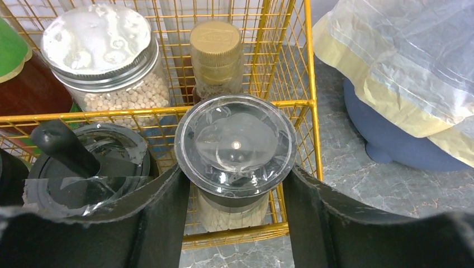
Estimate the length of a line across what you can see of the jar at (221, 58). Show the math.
True size ≈ 3.0 cm
Endpoints: (192, 61), (243, 56)
Apparent size = sqrt((243 - 192)^2 + (61 - 56)^2) = 51 px
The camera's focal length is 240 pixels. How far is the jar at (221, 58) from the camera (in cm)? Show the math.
Distance from the camera = focal length * true size / apparent size = 240 * 3.0 / 51 = 14.1 cm
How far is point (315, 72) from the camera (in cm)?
39.0
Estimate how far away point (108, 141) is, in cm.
13.5
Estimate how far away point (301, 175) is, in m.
0.112
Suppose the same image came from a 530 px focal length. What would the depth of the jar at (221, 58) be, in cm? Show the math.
Distance from the camera = focal length * true size / apparent size = 530 * 3.0 / 51 = 31.2 cm
